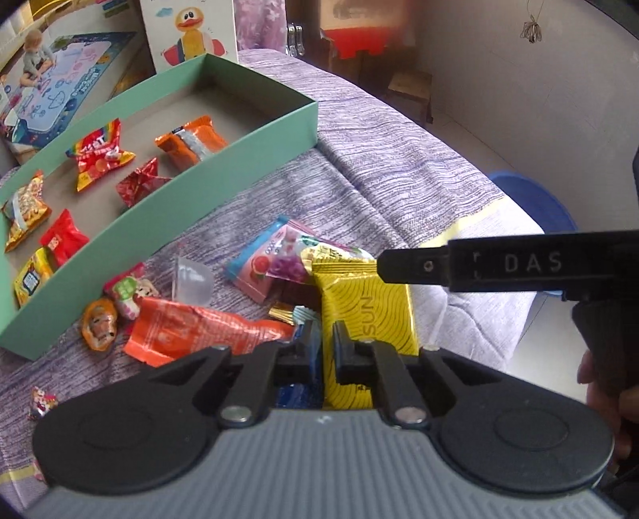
> From where this photo was taken, how far away is the green open box at x=223, y=191? Reply in plain English.
Seen from the camera, the green open box at x=223, y=191 lies at a depth of 253mm.
> Is the yellow packet at x=368, y=311 or is the pink-and-blue packet at x=260, y=264 the farther one from the camera? Reply in plain English.
Out of the yellow packet at x=368, y=311 and the pink-and-blue packet at x=260, y=264, the one further from the camera is the pink-and-blue packet.
> Who is nearer to the camera, the orange packet at x=191, y=331 or the blue stool at x=530, y=199? Reply in plain English.
When the orange packet at x=191, y=331 and the blue stool at x=530, y=199 are compared by distance to the camera, the closer is the orange packet.
> Does the surface at x=155, y=290 appear deeper in the image than the surface at x=504, y=285? Return a boolean.
True
> Tell me the distance from the viewpoint to the surface at x=124, y=339. Reply in plain English.
Relative to the camera, the surface at x=124, y=339 sits at a depth of 188mm.
